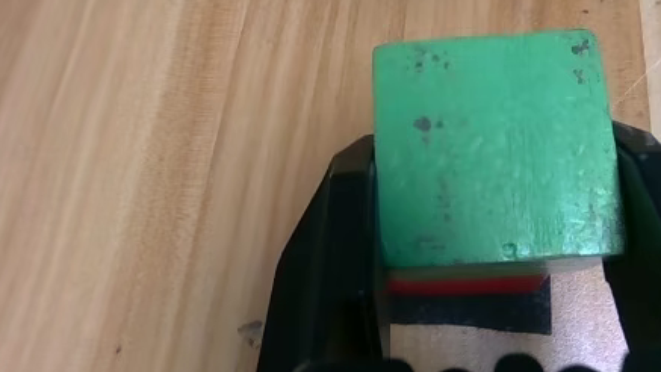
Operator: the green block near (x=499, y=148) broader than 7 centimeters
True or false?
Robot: False.
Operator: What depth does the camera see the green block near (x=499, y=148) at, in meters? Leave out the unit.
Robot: 0.100
